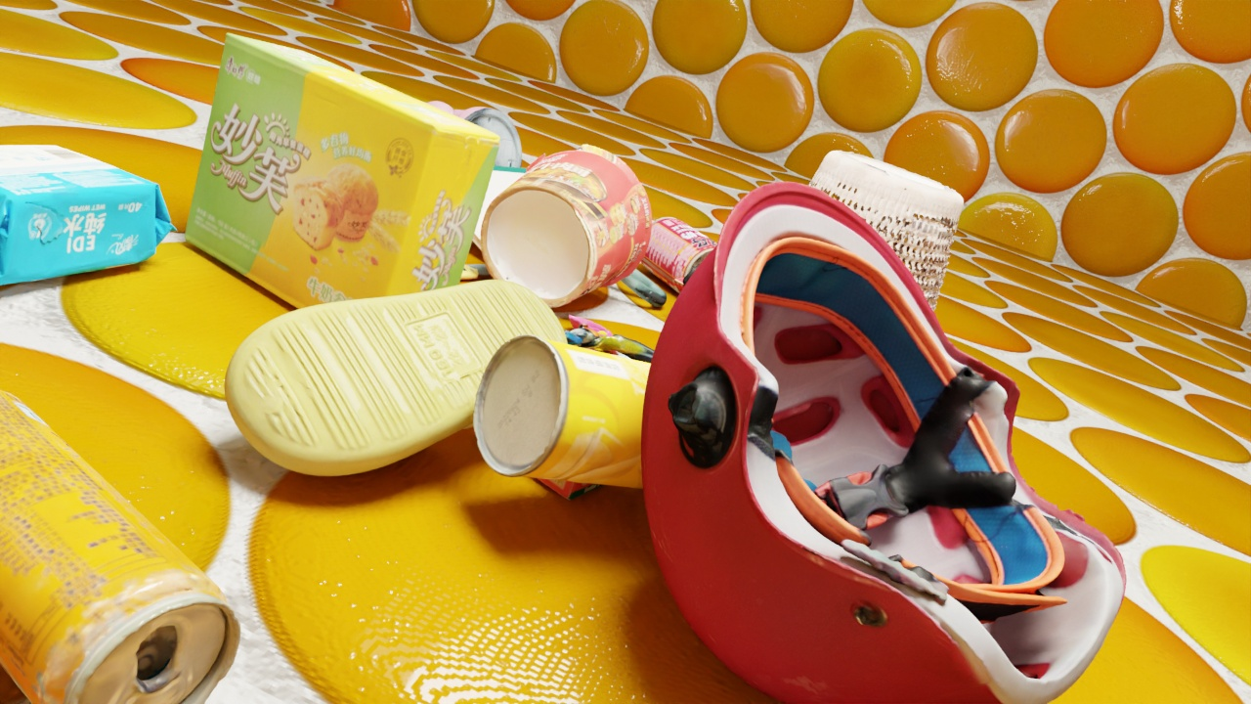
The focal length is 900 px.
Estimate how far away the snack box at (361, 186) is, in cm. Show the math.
Edge pixels: (203, 148), (475, 228)
True span: about 19.9 cm
Span in the image = sqrt((475 - 203)^2 + (228 - 148)^2) = 284 px
Distance = focal length * true span / span in the image = 900 * 19.9 / 284 = 63.1 cm
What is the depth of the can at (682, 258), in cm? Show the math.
Edge pixels: (652, 223), (701, 262)
True span: about 6.7 cm
Span in the image = sqrt((701 - 652)^2 + (262 - 223)^2) = 63 px
Distance = focal length * true span / span in the image = 900 * 6.7 / 63 = 95.7 cm
